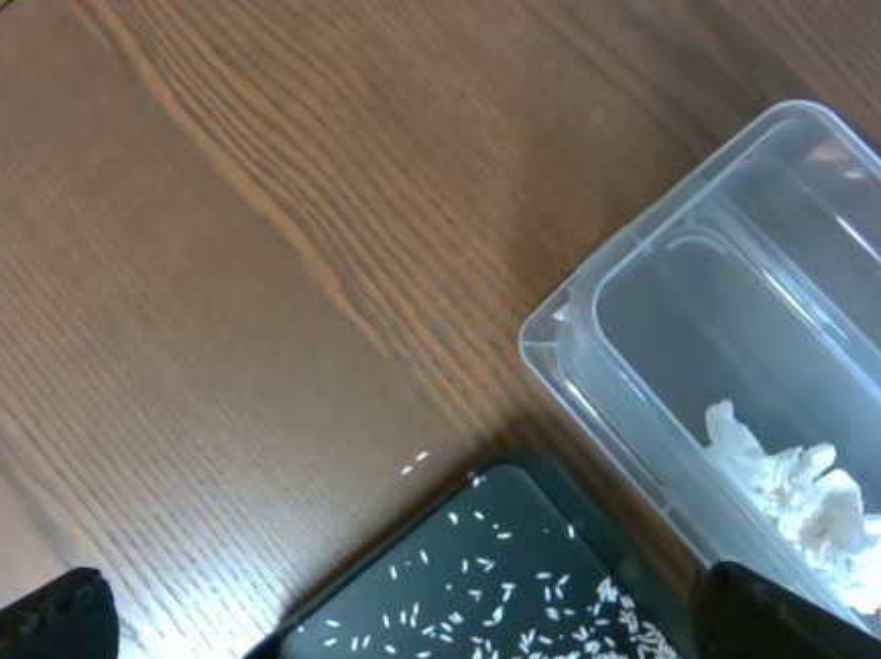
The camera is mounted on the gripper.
In a straight line, how far is the black tray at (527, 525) from the fingertips? (Unit: mm)

252 millimeters

